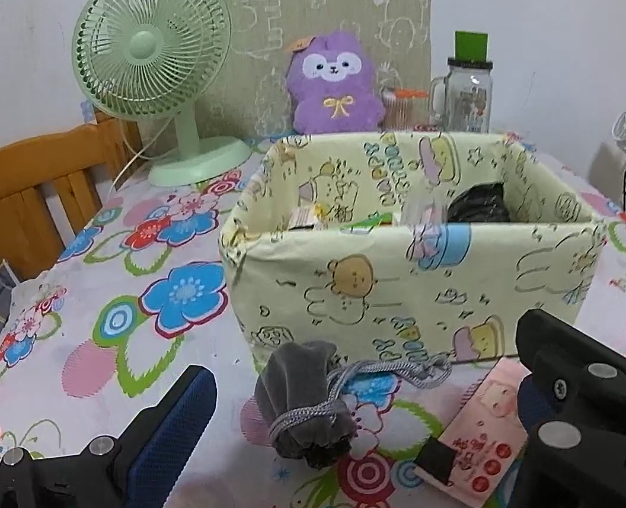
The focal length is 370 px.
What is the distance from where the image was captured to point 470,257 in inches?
6.05

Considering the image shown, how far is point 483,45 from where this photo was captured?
17.55 inches

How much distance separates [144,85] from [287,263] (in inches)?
14.83

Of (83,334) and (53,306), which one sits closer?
(83,334)

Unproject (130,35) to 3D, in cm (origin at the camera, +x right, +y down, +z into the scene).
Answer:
(-23.3, -26.3, 34.5)

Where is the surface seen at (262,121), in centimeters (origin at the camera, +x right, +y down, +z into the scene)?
(-9.9, -24.8, 64.9)

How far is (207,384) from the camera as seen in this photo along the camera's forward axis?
10.8 cm

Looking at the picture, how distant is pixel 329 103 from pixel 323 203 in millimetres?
270

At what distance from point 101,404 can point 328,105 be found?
0.47 meters

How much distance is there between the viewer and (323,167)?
0.954 feet

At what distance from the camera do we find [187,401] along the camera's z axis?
0.09 m

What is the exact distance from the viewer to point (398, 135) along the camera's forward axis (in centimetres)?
27.5

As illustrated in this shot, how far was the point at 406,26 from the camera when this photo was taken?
21.65 inches

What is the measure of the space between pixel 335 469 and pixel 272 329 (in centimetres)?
8.1

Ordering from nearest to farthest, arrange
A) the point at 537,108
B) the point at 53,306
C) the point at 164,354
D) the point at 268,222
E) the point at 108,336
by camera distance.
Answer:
the point at 268,222, the point at 164,354, the point at 108,336, the point at 53,306, the point at 537,108

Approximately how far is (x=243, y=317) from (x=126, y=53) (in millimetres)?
380

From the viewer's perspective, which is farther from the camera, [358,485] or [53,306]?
[53,306]

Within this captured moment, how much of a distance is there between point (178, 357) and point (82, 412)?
0.287 feet

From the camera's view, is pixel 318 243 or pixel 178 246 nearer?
pixel 318 243

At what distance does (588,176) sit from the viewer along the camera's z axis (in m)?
0.70

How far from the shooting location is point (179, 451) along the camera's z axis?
0.08m

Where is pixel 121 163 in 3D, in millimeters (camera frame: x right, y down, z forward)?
(-378, -176, 629)

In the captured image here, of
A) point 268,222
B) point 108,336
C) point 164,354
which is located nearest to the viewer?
point 268,222
